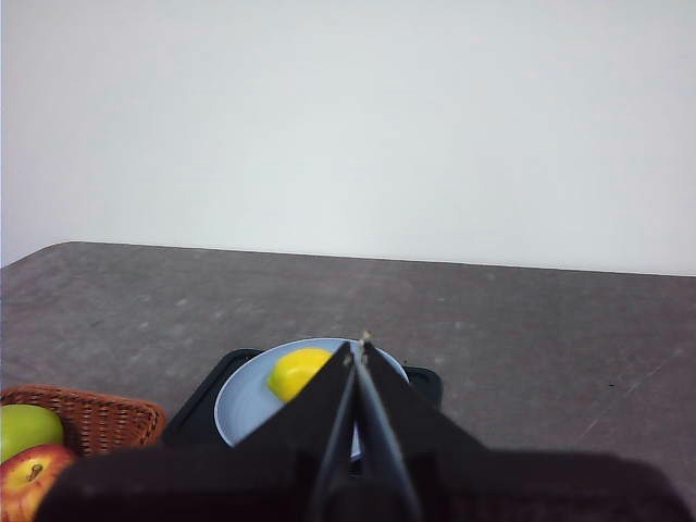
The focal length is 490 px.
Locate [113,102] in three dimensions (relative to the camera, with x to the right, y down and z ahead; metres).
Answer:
(-0.425, -0.274, 0.862)

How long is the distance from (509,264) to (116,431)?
1.983ft

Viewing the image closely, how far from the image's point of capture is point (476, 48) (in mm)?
687

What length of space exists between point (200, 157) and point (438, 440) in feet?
2.825

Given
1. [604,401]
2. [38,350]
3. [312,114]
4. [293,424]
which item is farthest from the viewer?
[312,114]

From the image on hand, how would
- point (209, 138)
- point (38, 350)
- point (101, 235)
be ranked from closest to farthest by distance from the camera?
point (38, 350) < point (209, 138) < point (101, 235)

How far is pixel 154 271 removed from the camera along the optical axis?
0.856 m

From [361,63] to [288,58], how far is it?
0.380 ft

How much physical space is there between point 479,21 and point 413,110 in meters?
0.146

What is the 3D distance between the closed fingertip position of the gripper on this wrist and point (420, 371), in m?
0.453

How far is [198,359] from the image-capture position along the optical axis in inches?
24.31

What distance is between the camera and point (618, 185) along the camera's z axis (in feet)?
2.340

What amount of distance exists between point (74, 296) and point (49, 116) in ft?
1.175

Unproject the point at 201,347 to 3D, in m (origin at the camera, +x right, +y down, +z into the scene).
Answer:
(-0.202, 0.115, 0.640)

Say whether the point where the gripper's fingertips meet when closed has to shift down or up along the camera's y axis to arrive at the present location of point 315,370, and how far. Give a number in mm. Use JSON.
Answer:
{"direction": "down", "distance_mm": 81}

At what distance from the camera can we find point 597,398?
20.17 inches

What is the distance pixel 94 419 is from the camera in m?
0.466

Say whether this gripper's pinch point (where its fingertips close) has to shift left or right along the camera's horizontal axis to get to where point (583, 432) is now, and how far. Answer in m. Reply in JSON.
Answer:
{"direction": "right", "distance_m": 0.217}

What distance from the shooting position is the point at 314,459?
0.238ft

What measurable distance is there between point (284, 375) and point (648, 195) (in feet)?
1.896

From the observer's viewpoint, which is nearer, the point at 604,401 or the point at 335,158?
the point at 604,401

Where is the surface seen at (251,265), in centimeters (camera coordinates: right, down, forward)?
(-18.3, 1.1, 85.3)

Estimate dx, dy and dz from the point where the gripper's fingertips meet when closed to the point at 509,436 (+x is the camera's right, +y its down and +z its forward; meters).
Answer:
(0.146, 0.141, 0.351)

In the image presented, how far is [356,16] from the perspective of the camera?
0.710 metres

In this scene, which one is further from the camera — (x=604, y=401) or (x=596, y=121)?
(x=596, y=121)

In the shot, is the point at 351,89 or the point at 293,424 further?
the point at 351,89

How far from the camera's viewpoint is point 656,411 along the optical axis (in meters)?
0.491
